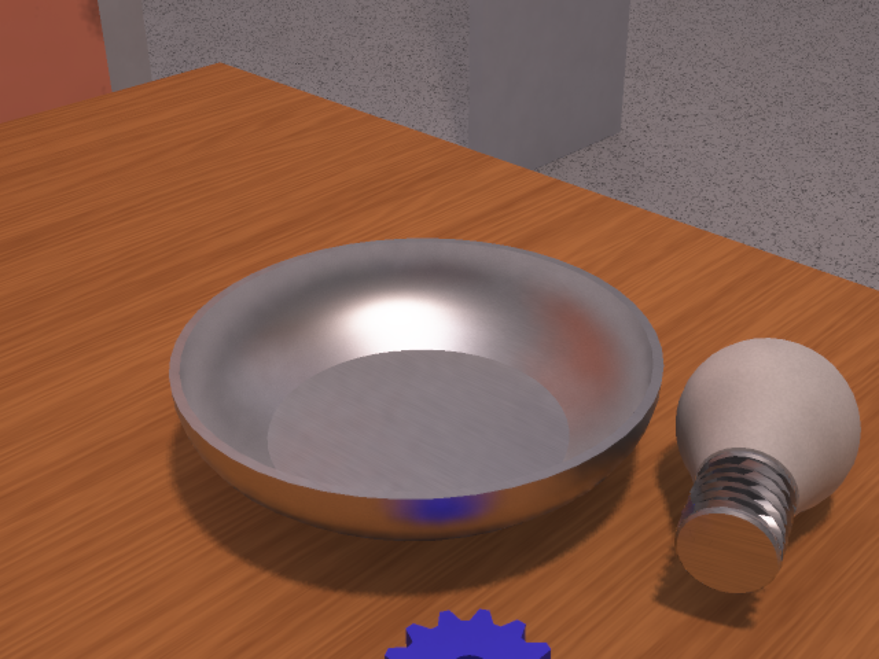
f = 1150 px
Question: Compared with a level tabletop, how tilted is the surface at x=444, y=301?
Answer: 46°.

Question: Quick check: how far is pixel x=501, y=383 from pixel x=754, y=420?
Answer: 10 cm.

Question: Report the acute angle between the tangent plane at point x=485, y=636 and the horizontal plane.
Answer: 0°.

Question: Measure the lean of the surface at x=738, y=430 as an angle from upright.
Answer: 61°.

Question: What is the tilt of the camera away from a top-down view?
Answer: 59°.

